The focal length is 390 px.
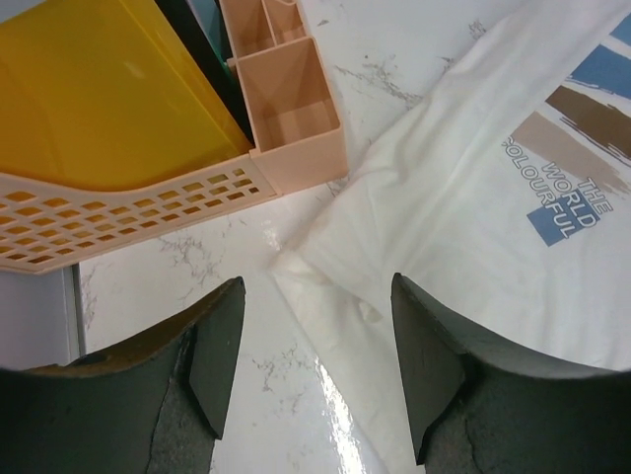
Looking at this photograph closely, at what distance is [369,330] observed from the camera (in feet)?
1.064

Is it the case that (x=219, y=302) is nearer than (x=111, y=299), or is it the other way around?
(x=219, y=302)

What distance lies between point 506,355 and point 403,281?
6.3cm

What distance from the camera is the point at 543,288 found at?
313mm

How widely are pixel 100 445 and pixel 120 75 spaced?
0.579 feet

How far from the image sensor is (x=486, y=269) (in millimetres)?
323

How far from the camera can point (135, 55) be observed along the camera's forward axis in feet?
0.573

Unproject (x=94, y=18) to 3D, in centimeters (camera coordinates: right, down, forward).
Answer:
(-9.0, -8.8, 15.2)

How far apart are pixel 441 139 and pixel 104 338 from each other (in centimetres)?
35.8

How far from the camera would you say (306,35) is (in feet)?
1.139

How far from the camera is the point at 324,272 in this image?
0.335 meters

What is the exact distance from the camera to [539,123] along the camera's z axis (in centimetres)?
34.5

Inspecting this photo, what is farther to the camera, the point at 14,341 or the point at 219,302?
the point at 14,341

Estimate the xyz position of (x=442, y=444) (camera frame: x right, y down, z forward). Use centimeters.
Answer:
(2.8, 4.8, 8.8)

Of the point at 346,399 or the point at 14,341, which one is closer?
the point at 346,399

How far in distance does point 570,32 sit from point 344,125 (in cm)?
22.9

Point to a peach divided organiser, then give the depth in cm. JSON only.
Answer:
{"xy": [286, 109], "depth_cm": 36.3}

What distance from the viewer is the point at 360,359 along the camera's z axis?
0.320 meters
